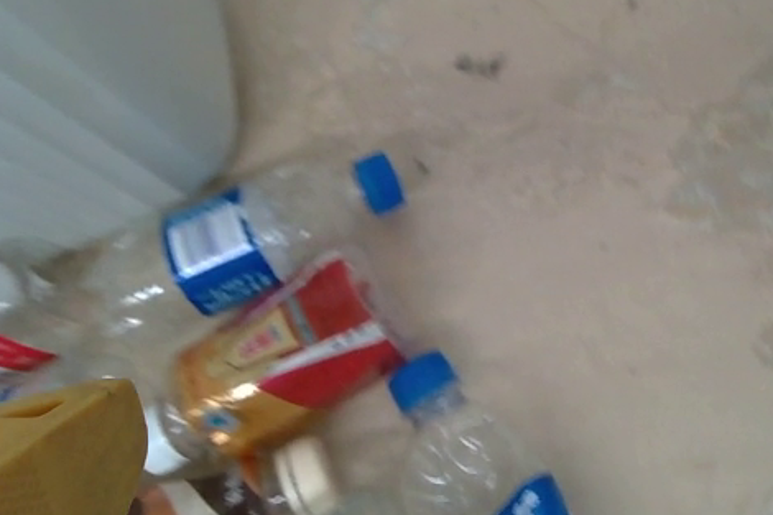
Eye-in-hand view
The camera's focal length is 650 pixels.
**Along the horizontal axis, does the gripper sit right of the blue label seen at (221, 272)?
A) No B) Yes**
B)

**Are the parallel jaws to the left of the white cap seen at (301, 463)?
A) Yes B) No**
B)

**In the direction the gripper is pointing, would moving 70 mm take the fingertips beyond the white cap seen at (301, 463)?
A) No B) Yes**
A)

**Does the gripper undershoot the blue label with its fingertips when it advances 340 mm in its pointing direction?
A) No B) Yes**
A)

